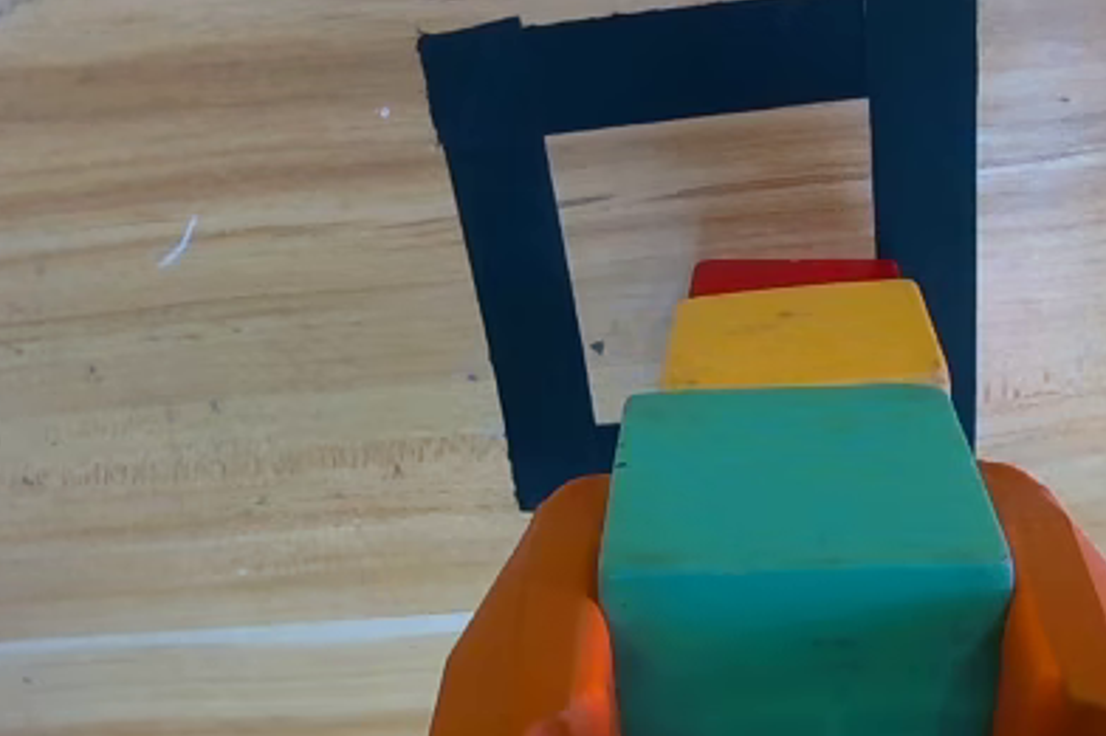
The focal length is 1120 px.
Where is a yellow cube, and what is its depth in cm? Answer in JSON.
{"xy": [813, 334], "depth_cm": 16.7}
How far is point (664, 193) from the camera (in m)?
0.218
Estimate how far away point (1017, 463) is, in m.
0.243
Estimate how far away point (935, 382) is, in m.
0.150
